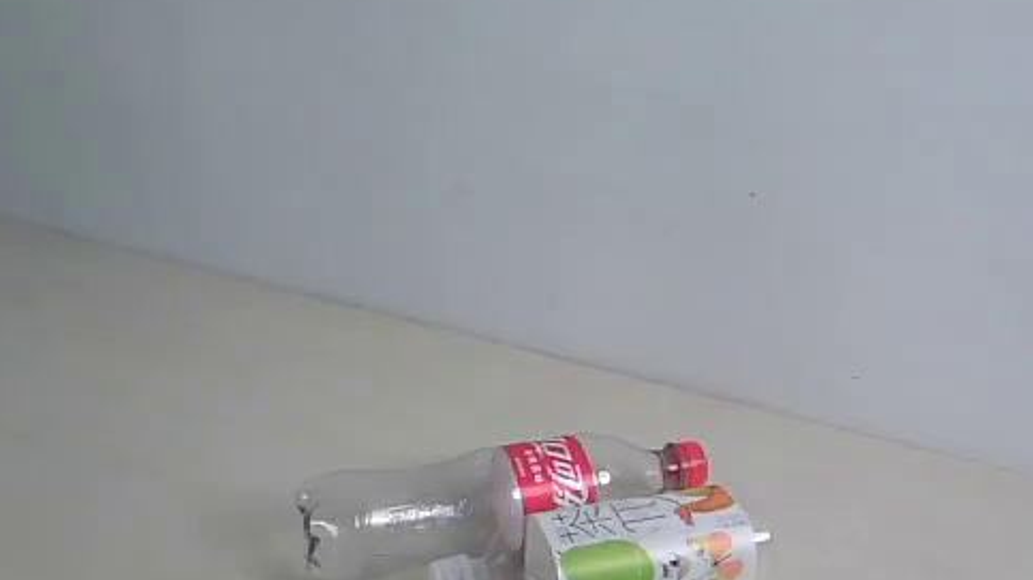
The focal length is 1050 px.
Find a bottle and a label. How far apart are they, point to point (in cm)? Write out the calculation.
Bottle: pixel (373, 521), depth ~ 57.6 cm
Label: pixel (552, 467), depth ~ 59.4 cm
Difference in the image plane ~ 10.0 cm
Depth difference = 59.4 - 57.6 = 1.8 cm
Total distance = sqrt(difference in the image plane**2 + depth difference**2) = sqrt(10.0**2 + 1.8**2) = 10.2 cm
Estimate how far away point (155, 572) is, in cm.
58.0
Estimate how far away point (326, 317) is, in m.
0.874
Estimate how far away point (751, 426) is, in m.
0.766
